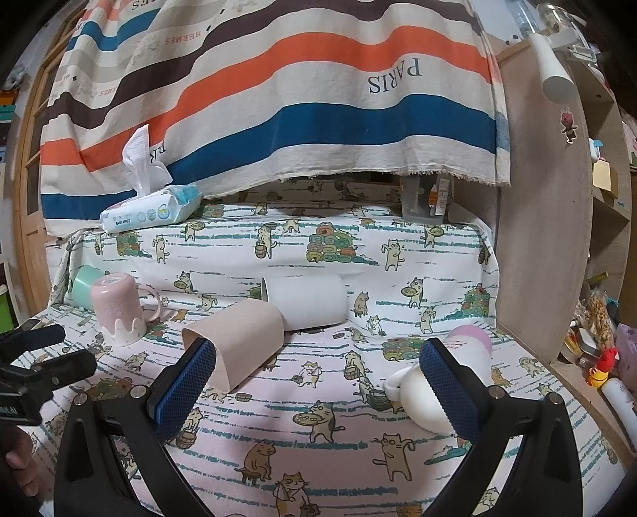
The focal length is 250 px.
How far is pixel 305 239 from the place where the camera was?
1.190 ft

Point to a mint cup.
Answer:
(86, 286)

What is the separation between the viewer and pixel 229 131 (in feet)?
1.18

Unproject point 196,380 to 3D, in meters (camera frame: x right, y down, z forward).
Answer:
(-0.050, 0.046, 0.083)

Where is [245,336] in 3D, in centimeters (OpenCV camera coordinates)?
(-7.5, 6.9, 23.7)

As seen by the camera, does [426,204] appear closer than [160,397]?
No

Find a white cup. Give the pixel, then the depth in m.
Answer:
(307,302), 0.315 m

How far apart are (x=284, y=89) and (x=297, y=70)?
36 millimetres

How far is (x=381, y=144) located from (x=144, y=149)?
0.42 m

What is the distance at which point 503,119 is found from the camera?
0.26m

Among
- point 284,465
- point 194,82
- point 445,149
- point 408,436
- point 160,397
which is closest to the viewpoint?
point 160,397

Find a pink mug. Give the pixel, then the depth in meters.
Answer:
(118, 314), 0.250 meters

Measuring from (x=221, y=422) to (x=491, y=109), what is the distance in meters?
0.55

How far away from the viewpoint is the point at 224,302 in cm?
40.7

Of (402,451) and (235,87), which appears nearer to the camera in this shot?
(402,451)

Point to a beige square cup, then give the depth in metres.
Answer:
(239, 342), 0.227 metres

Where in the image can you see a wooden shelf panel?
[546, 239]

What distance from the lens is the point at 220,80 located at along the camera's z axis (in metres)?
0.32

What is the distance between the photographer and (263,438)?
16.5 cm

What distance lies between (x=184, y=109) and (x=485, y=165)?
0.54 metres

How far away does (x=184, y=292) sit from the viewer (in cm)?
38.4

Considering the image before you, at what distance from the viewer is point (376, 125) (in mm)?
342

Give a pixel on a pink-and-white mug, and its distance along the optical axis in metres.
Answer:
(419, 400), 0.167 metres
